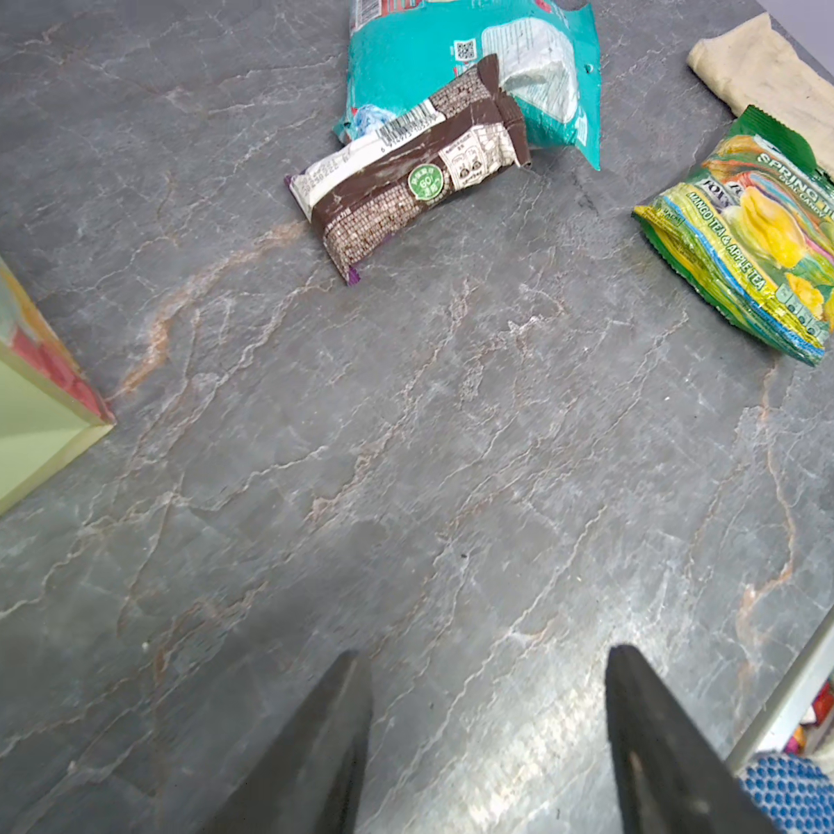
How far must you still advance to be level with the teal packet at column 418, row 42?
25.4 cm
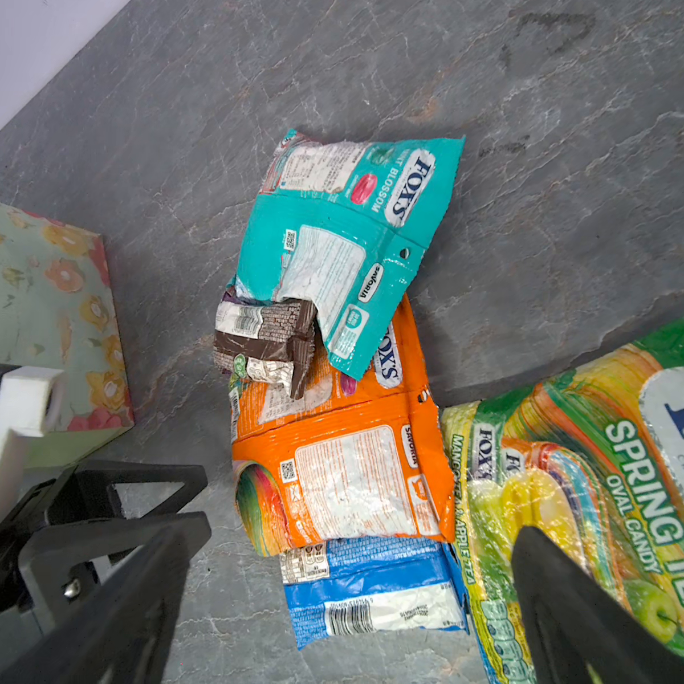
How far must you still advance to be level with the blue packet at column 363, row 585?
7.5 cm
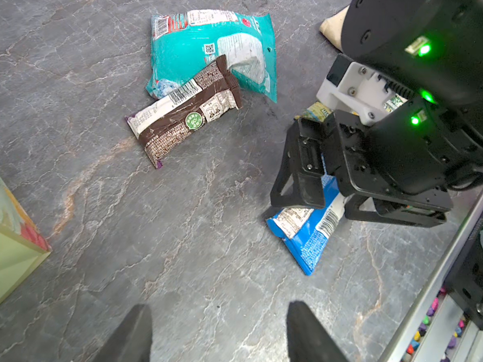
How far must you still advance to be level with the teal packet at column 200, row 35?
28.2 cm
